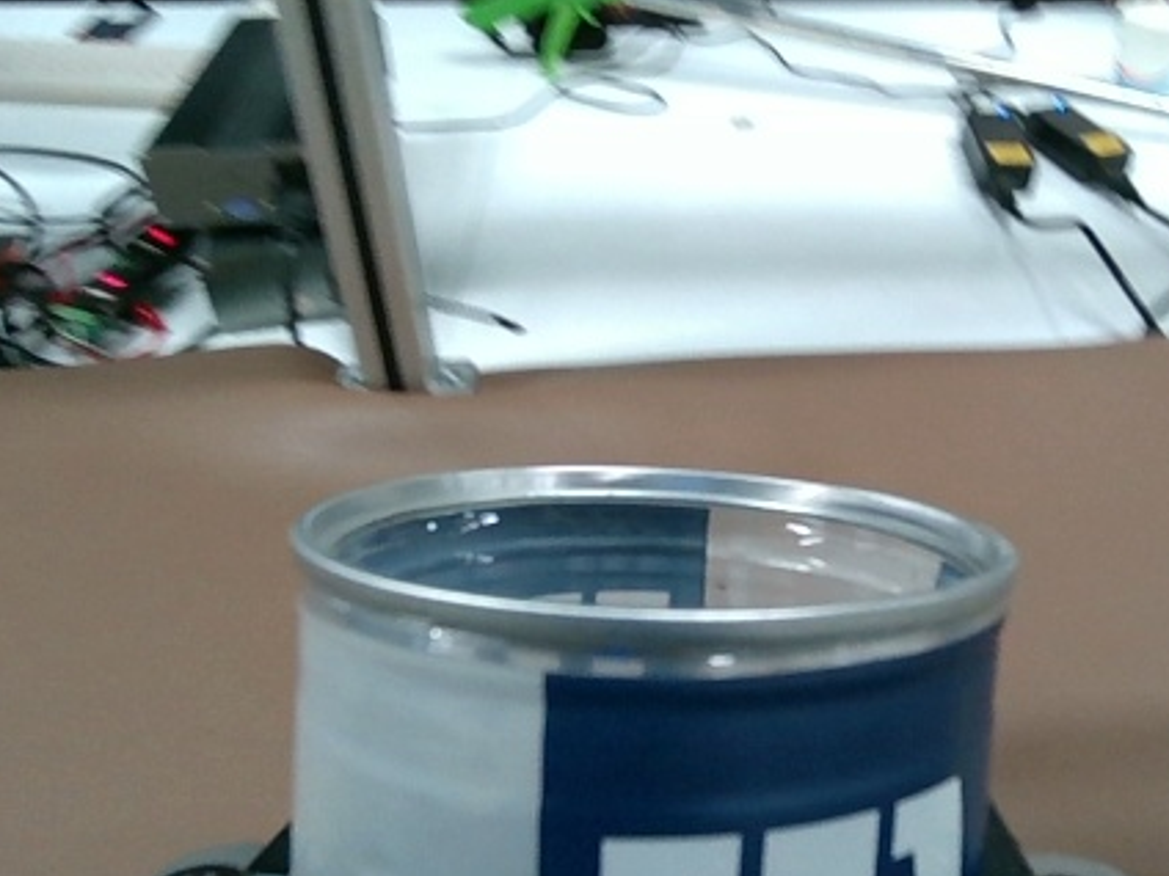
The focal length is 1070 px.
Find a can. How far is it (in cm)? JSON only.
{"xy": [643, 725], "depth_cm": 9.6}
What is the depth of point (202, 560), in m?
0.54
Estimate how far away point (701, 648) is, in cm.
9.6
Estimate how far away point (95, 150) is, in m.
0.92
